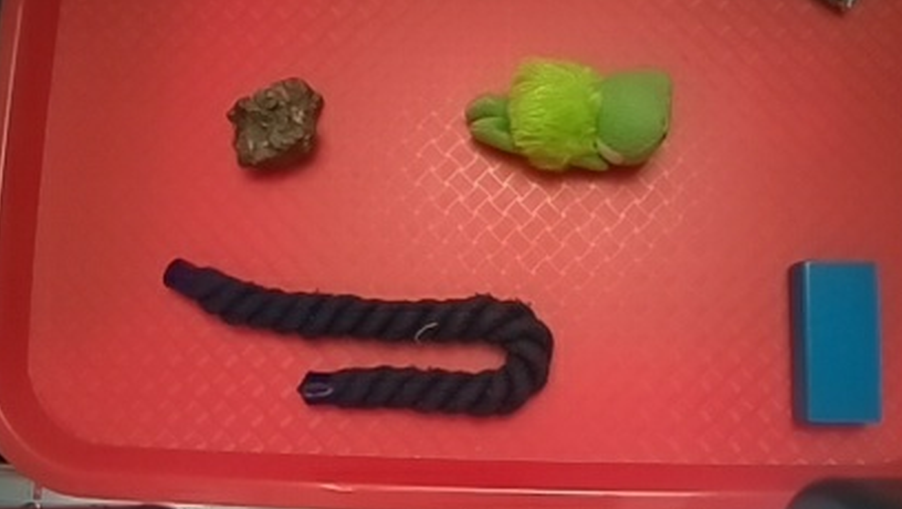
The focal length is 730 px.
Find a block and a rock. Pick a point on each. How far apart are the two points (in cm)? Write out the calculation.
Block: at (834, 339), depth ≈ 27.9 cm
Rock: at (277, 122), depth ≈ 28.8 cm
Offset across the image ≈ 23.4 cm
Depth offset = 28.8 - 27.9 = 0.9 cm
Distance = √(offset across the image² + depth offset²) = √(23.4² + 0.9²) = 23.4 cm
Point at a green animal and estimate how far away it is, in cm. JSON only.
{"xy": [573, 113], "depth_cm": 26.9}
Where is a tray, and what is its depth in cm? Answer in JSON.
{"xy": [47, 388], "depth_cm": 29.8}
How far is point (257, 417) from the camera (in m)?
0.293
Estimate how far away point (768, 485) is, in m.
0.275
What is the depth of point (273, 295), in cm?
29.2
